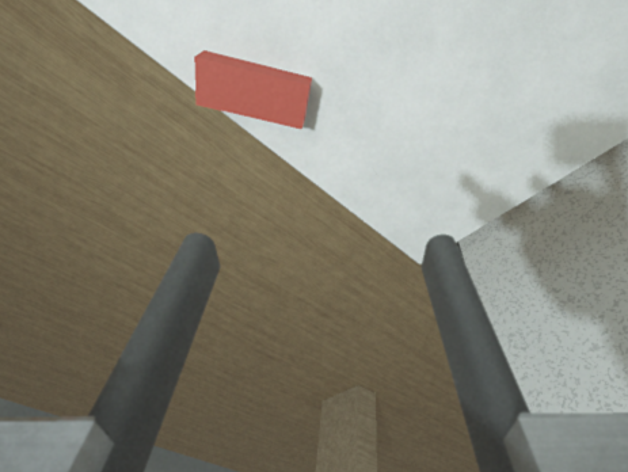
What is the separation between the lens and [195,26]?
30.4cm

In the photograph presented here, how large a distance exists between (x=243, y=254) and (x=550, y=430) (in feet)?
5.870

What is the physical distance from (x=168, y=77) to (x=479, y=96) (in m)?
1.202

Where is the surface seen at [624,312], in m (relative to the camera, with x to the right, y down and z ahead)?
(0.318, 0.079, 0.334)

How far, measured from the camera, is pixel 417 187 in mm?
389

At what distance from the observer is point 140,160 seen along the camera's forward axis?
4.835 feet

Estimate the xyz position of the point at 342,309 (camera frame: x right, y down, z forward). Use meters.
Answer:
(0.171, 0.424, 2.015)

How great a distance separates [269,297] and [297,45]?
1801mm

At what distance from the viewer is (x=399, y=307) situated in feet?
6.369

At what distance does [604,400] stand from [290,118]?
400 millimetres

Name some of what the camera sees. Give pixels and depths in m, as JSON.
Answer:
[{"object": "block", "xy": [251, 90], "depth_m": 0.313}]

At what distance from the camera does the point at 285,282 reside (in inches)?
75.03

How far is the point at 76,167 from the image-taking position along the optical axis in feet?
5.049

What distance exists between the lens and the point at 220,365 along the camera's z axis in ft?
8.584

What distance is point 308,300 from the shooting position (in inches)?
78.31
